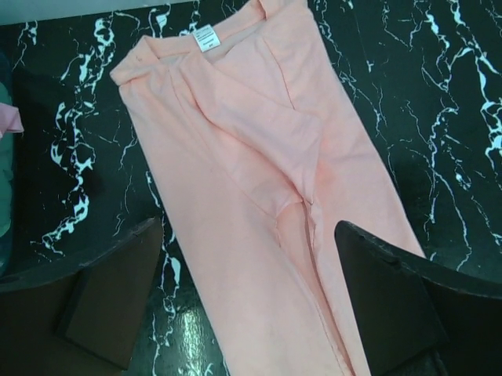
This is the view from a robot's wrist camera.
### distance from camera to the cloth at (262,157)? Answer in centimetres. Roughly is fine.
33

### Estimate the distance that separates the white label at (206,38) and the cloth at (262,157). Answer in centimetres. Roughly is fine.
17

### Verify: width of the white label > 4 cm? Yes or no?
no

